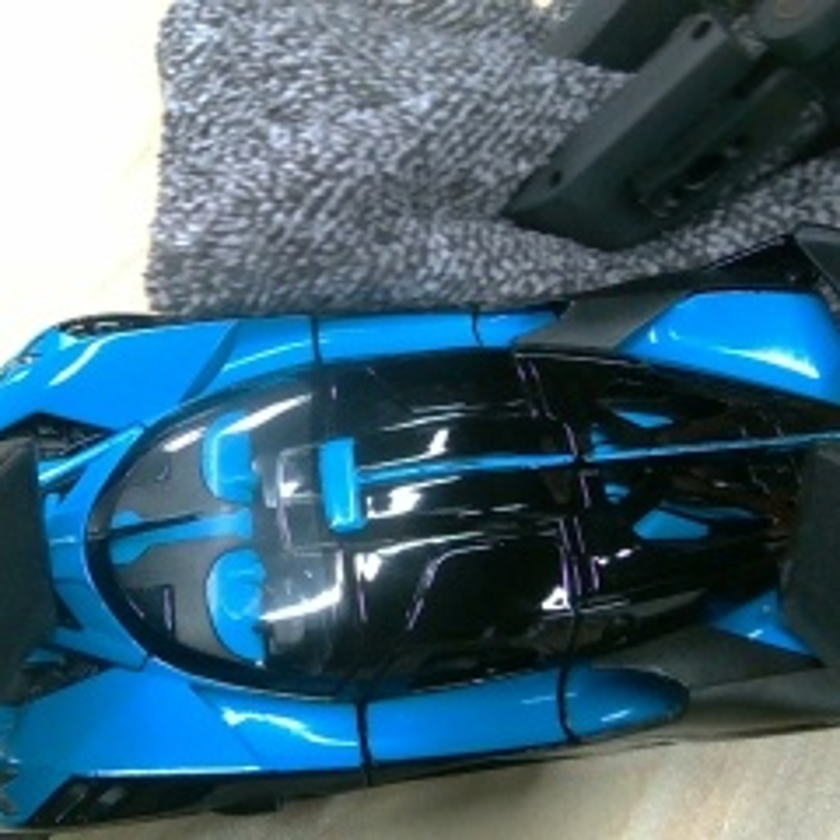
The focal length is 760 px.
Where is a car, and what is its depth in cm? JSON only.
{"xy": [425, 523], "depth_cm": 8.5}
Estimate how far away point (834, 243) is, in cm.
10.8
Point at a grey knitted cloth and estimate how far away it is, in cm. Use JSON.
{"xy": [369, 113], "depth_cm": 10.8}
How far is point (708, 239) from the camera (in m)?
0.119
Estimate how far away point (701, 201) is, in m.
0.115
